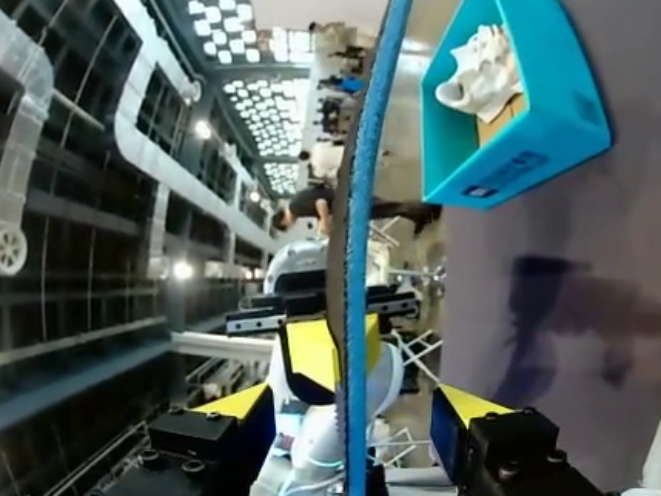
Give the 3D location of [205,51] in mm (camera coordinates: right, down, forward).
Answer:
(-2852, -4416, 5934)

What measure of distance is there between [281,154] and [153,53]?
396.0cm

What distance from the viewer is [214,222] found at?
7326mm

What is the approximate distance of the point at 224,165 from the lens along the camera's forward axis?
7435 millimetres

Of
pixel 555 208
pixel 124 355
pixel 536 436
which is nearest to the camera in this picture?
pixel 536 436

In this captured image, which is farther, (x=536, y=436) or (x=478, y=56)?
(x=478, y=56)

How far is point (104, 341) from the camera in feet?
14.328

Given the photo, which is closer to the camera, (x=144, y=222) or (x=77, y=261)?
(x=77, y=261)

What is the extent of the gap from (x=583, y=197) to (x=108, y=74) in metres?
5.949

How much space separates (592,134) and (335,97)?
6.972 m

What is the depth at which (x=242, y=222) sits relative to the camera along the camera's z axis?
7494 millimetres

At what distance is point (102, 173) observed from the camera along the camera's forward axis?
14.109 ft

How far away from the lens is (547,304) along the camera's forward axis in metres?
0.402

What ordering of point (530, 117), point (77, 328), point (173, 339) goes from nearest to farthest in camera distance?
1. point (530, 117)
2. point (77, 328)
3. point (173, 339)

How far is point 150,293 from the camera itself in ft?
18.468

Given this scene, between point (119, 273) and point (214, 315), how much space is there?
111.73 inches

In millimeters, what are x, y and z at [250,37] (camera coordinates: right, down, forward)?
(-1719, -4352, 5556)

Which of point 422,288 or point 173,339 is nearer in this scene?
point 422,288

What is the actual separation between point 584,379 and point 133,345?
255.05 inches

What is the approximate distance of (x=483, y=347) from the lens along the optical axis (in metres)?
0.592

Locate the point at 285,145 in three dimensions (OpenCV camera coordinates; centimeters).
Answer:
(-109.7, -247.7, 754.5)

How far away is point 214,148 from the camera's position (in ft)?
23.800

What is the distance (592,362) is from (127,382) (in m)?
6.411
